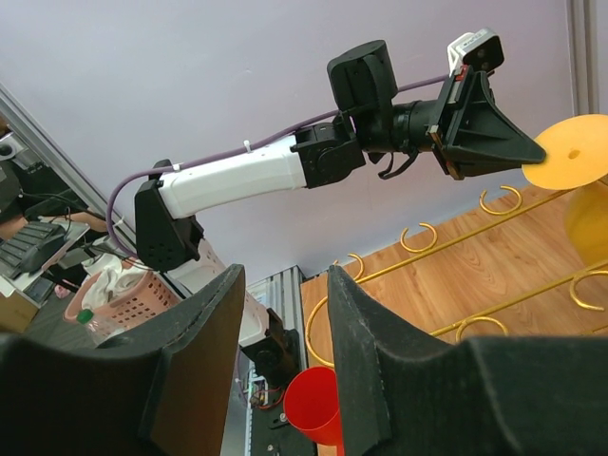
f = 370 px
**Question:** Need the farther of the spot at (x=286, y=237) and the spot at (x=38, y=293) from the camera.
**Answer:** The spot at (x=38, y=293)

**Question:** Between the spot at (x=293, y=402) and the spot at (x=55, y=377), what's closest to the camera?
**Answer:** The spot at (x=55, y=377)

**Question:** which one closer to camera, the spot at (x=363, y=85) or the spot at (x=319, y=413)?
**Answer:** The spot at (x=363, y=85)

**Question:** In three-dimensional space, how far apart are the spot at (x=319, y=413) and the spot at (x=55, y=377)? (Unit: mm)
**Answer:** 535mm

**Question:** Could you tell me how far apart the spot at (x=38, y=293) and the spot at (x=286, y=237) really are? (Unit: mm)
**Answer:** 3757mm

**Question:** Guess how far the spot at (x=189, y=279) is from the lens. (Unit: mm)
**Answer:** 528mm

